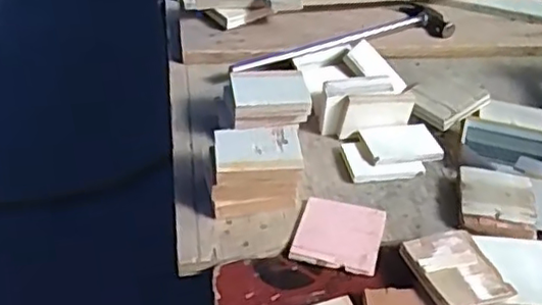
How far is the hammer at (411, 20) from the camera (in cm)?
96.3
